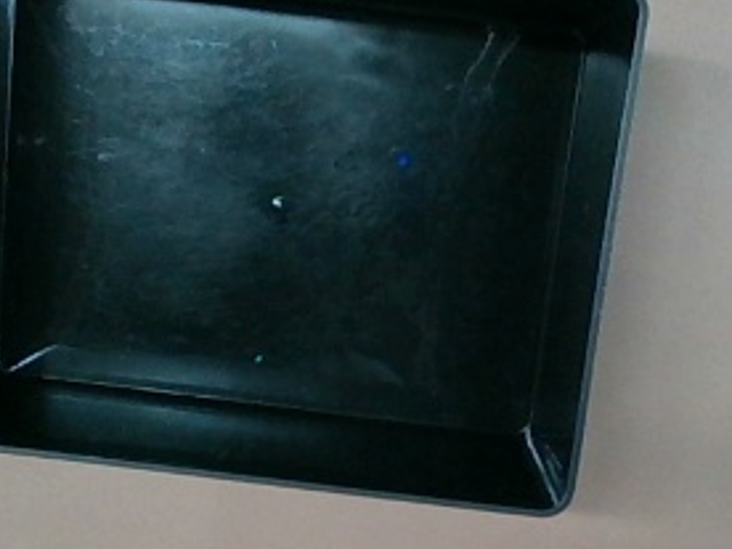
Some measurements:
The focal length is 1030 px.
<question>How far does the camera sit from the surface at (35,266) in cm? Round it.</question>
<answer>roughly 58 centimeters</answer>
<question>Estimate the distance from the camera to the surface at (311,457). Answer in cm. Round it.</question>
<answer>roughly 51 centimeters</answer>
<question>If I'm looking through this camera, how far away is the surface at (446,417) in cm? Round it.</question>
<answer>roughly 57 centimeters</answer>
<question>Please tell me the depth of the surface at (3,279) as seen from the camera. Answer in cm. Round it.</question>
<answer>roughly 58 centimeters</answer>
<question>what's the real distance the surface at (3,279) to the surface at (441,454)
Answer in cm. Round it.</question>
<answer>roughly 26 centimeters</answer>
